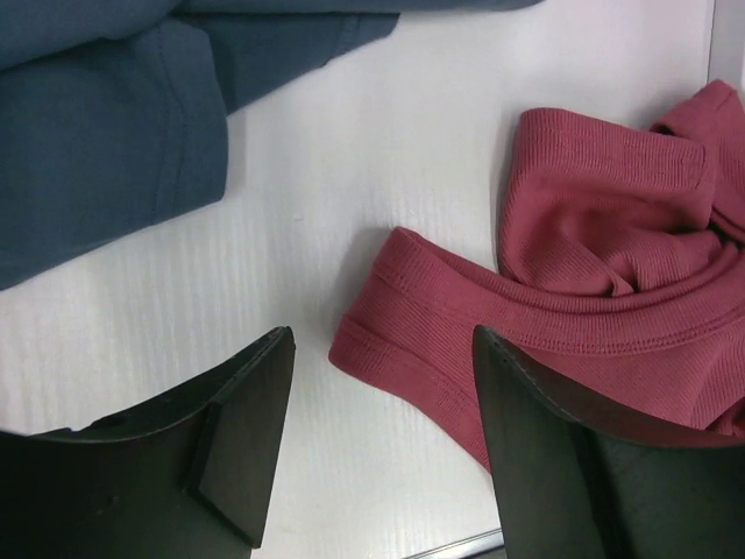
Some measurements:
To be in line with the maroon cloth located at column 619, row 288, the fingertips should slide 0.110 m to the right.
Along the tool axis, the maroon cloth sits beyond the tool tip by 0.051 m.
